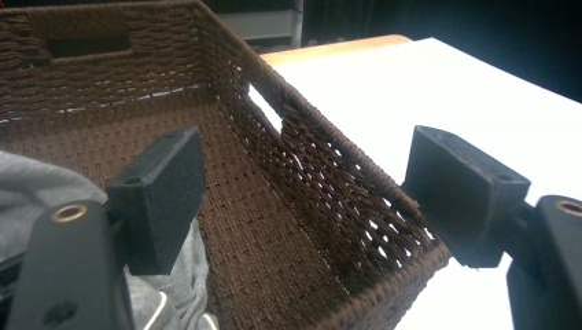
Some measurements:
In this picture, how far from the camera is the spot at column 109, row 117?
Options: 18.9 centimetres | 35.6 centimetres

35.6 centimetres

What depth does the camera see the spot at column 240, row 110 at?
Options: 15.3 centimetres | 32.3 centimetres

32.3 centimetres

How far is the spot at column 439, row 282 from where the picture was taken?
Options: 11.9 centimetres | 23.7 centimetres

23.7 centimetres

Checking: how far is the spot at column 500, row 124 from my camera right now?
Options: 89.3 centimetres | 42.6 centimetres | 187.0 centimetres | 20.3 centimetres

42.6 centimetres

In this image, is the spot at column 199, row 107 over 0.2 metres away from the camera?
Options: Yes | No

Yes

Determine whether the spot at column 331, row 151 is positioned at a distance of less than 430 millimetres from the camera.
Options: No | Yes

Yes

